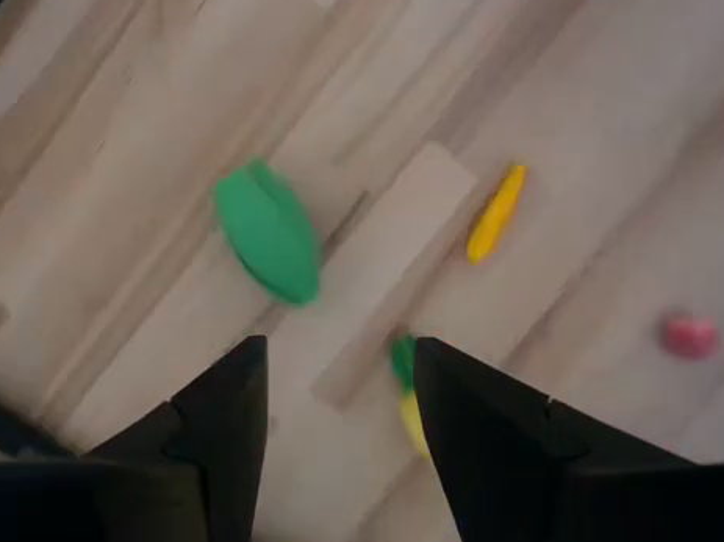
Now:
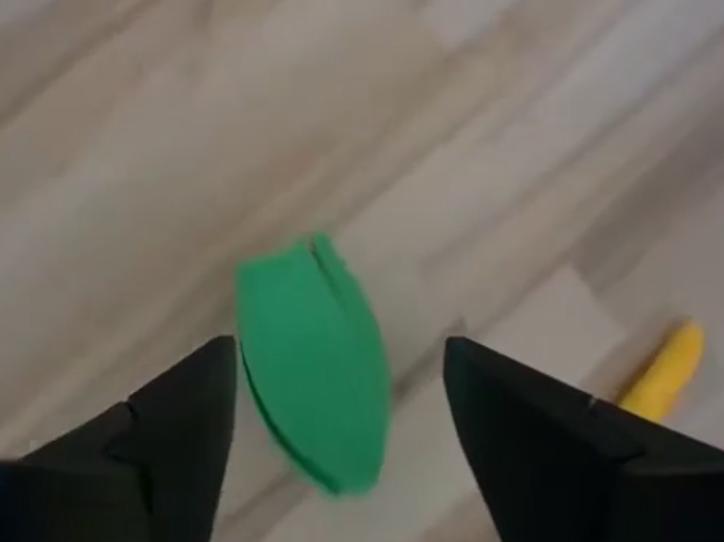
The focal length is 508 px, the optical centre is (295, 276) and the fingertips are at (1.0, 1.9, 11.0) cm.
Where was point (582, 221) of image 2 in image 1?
[437, 108]
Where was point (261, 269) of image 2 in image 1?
[229, 190]
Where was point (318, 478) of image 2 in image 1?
[289, 299]
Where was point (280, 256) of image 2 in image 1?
[238, 179]
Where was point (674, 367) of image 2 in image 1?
[505, 196]
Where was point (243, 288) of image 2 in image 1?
[221, 202]
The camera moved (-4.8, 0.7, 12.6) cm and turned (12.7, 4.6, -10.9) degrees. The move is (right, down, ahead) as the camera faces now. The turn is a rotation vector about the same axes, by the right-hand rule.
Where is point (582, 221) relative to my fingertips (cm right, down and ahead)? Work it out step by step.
Match in image 1: (437, 108)
Lens distortion: small
With the camera's turn undone = (437, 108) rotated by (-12.7, -4.6, 10.9) degrees = (406, 252)
Shift in x = 406 - 582 = -176 px
Pixels from centre = 406 - 295 = 111 px
Depth = (focal length * move right - pixels from centre * move ahead) / shift = (508 * (-4.8) - 111 * 12.6) / (-176) = (-2438.4 - 1398.6) / (-176) = -3837 / (-176) = 21.8 cm
Right of the camera = (x - centre x) * depth / focal length = (582 - 295) * 21.8 / 508 = 12.3 cm
Down from the camera = (y - centre y) * depth / focal length = (221 - 276) * 21.8 / 508 = -2.4 cm
From the fingertips = (right, down, depth) - fingertips = (12.3, -2.4, 21.8) - (1.0, 1.9, 11.0) = (11.3, -4.3, 10.8) cm
Between the fingers? no
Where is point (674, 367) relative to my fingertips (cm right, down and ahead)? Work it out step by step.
Match in image 1: (505, 196)
Lens distortion: small
With the camera's turn undone = (505, 196) rotated by (-12.7, -4.6, 10.9) degrees = (459, 345)
Shift in x = 459 - 674 = -215 px
Pixels from centre = 459 - 295 = 164 px
Depth = (focal length * move right - pixels from centre * move ahead) / shift = (508 * (-4.8) - 164 * 12.6) / (-215) = (-2438.4 - 2066.4) / (-215) = -4504.8 / (-215) = 21.0 cm
Right of the camera ≈ 15.9 cm
Down from the camera ≈ 3.9 cm
From the fingertips = (right, down, depth) - fingertips = (15.9, 3.9, 21.0) - (1.0, 1.9, 11.0) = (14.9, 2.0, 10.0) cm
Between the fingers? no
